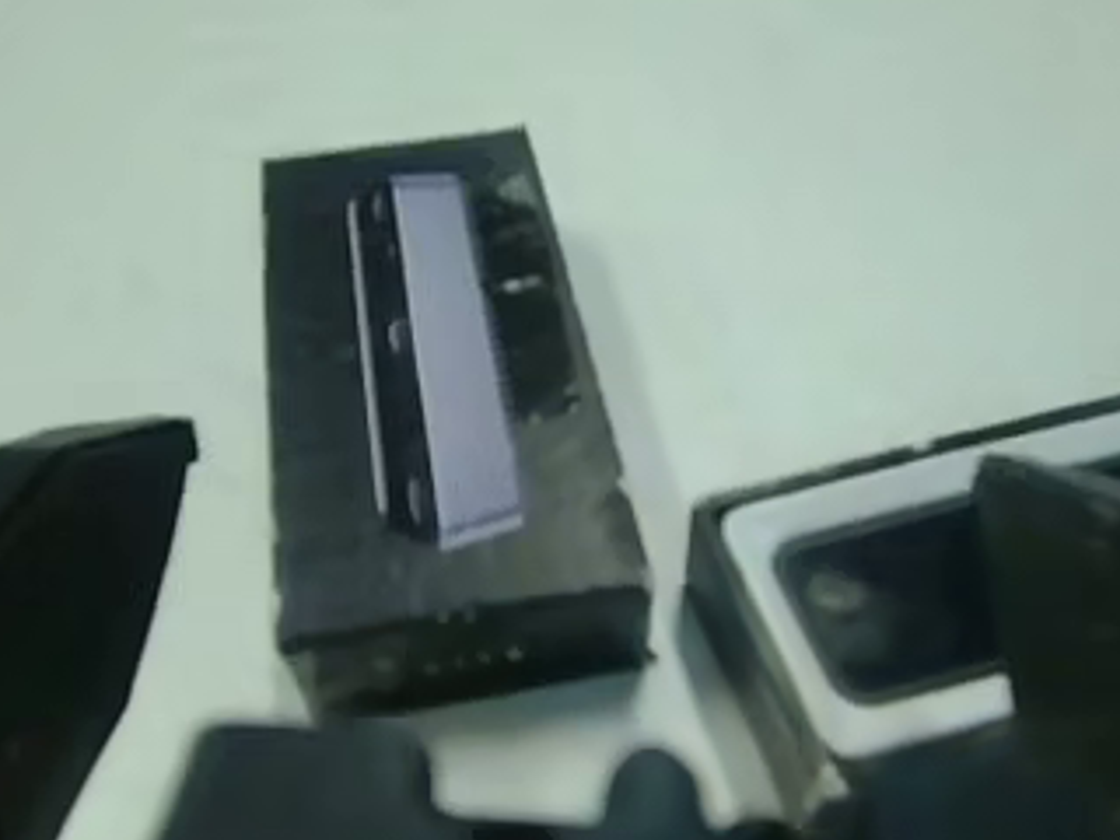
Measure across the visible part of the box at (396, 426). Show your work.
Physical span ≈ 5.7 cm
Opposite edges: (270, 442), (600, 401)
Span in the image = √((600 − 270)² + (442 − 401)²) = 333 px
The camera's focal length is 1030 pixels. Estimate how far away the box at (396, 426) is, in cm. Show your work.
Distance = focal length × physical span / span in the image = 1030 × 5.7 / 333 = 17.6 cm
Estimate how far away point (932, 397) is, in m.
0.213
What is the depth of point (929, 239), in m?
0.237
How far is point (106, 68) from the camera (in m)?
0.282
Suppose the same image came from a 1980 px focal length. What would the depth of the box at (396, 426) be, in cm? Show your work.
Distance = focal length × physical span / span in the image = 1980 × 5.7 / 333 = 33.9 cm
